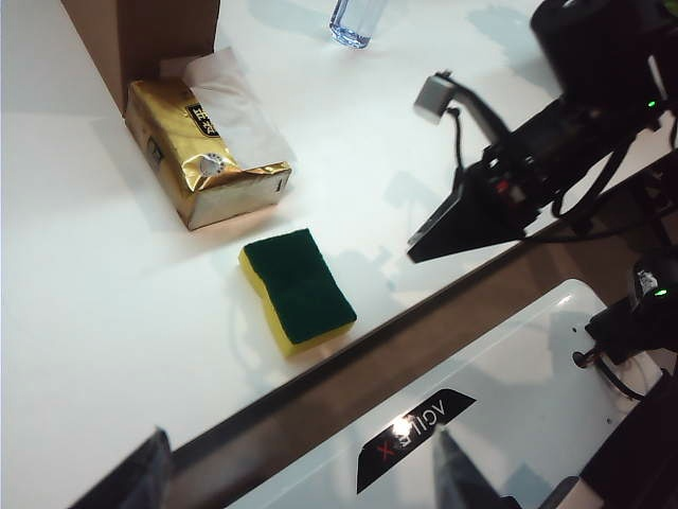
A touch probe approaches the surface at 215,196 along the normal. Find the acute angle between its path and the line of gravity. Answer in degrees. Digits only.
84

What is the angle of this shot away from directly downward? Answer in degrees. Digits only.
37

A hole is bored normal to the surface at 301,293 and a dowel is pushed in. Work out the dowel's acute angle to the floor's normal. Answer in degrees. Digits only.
6

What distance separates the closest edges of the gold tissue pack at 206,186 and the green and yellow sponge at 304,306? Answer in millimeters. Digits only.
43

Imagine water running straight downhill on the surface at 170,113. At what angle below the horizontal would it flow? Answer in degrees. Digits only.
14

